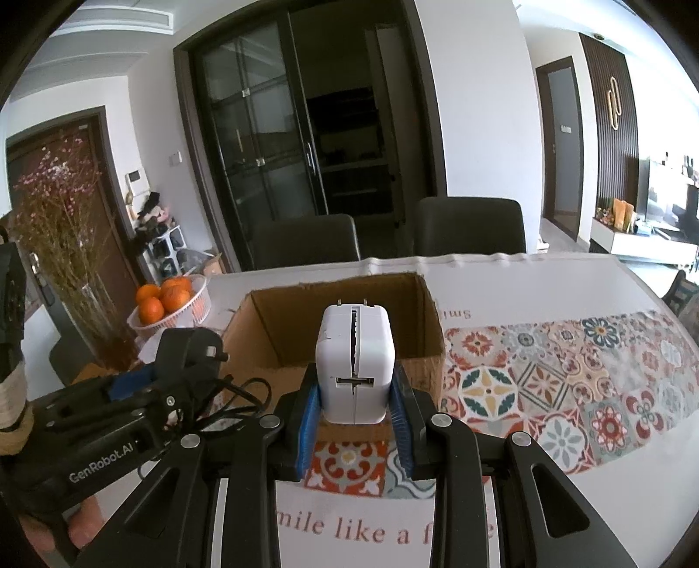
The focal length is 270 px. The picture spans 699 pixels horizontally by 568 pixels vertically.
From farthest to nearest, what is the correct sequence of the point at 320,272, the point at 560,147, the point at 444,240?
the point at 560,147, the point at 444,240, the point at 320,272

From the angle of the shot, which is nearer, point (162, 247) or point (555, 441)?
point (555, 441)

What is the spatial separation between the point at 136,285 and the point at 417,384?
232.1 cm

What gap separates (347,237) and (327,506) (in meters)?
0.67

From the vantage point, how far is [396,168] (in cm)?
153.0

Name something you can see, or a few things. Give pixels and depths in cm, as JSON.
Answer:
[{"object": "patterned runner", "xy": [568, 370], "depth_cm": 30.9}, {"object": "white charger", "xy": [354, 363], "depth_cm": 9.9}, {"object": "black adapter", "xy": [187, 354], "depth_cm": 13.4}]

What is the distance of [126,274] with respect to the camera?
1553mm

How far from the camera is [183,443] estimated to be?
6.0 centimetres

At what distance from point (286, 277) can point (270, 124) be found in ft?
4.00

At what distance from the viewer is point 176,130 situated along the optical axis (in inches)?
50.23

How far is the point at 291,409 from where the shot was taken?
86 millimetres

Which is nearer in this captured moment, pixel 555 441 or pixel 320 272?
pixel 555 441

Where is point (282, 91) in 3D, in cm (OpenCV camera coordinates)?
(-41.9, -124.1, 120.4)

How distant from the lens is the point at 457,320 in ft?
1.52

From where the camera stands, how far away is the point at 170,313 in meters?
0.53

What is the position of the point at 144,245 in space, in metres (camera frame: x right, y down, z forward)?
(-1.559, -0.415, 1.533)

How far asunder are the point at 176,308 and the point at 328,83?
5.219 feet

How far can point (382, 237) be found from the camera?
2628mm
